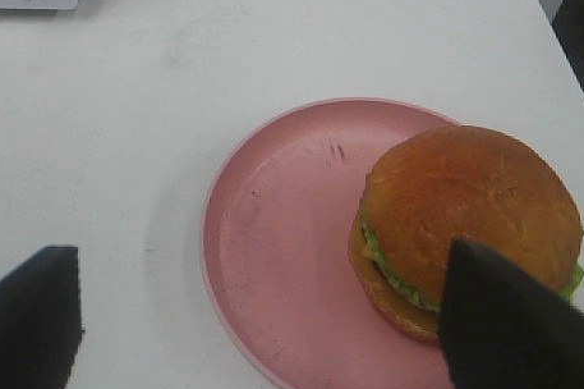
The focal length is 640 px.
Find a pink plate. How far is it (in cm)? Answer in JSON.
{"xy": [274, 265], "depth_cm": 38.5}
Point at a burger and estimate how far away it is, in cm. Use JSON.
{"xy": [465, 225], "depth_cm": 30.2}
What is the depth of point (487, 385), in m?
0.103
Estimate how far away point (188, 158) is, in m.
0.440
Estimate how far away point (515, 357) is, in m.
0.094
